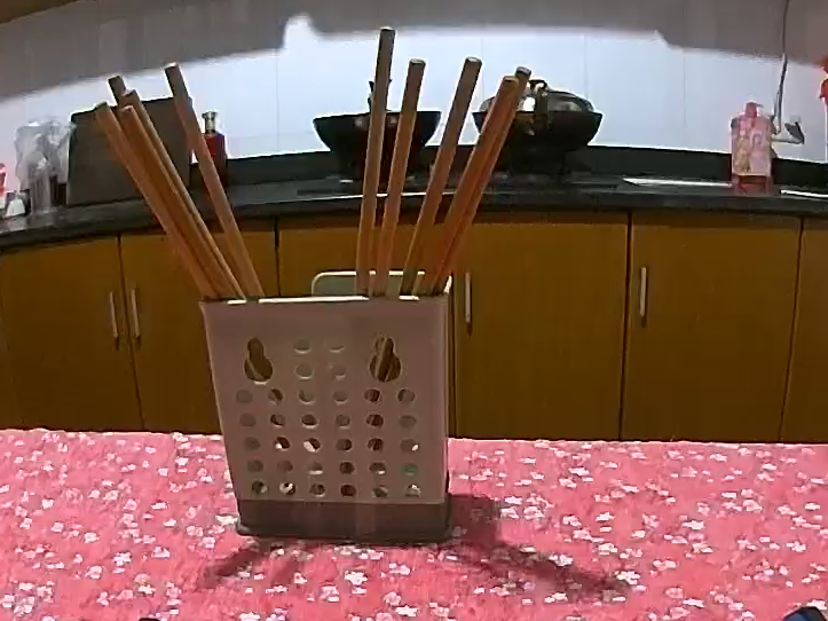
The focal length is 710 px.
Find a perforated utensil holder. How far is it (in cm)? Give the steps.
Pixel: (331, 393)
Opposite edges: (221, 420), (447, 418)
Size in pixels = sqrt((447 - 221)^2 + (420 - 418)^2) = 226 px
Physical size: about 13.1 cm
Depth = focal length * physical size / size in pixels = 710 * 13.1 / 226 = 41.2 cm
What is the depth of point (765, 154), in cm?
187.5
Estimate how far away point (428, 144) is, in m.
1.751
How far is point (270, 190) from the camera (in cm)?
169.6
